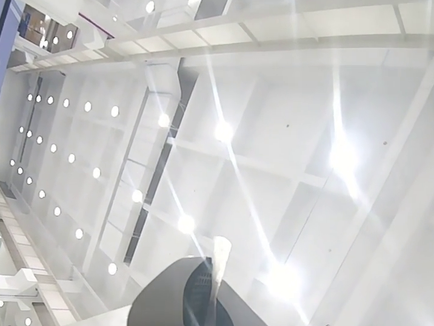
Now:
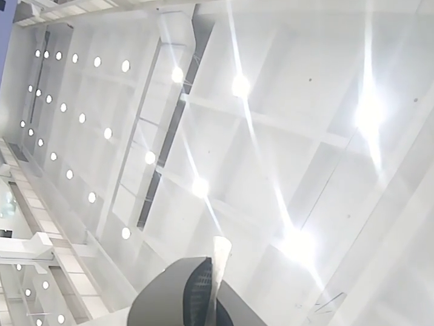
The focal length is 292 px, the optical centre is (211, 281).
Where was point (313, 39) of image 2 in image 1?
[289, 89]
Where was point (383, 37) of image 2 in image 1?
[353, 87]
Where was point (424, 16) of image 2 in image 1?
[390, 66]
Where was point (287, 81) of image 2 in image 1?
[265, 127]
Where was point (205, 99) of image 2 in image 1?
[190, 142]
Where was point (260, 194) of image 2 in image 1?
[243, 230]
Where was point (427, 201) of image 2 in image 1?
[401, 235]
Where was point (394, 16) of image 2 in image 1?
[362, 67]
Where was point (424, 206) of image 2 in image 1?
[399, 240]
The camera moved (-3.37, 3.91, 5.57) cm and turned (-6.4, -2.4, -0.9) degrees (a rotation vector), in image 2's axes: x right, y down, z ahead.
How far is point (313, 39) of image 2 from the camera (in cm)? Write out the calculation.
Match in image 1: (289, 89)
Lens distortion: too large to triangulate
Estimated depth ≈ 558.2 cm
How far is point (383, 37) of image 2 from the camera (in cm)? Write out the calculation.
Match in image 1: (353, 87)
Lens distortion: too large to triangulate
Estimated depth ≈ 489.8 cm
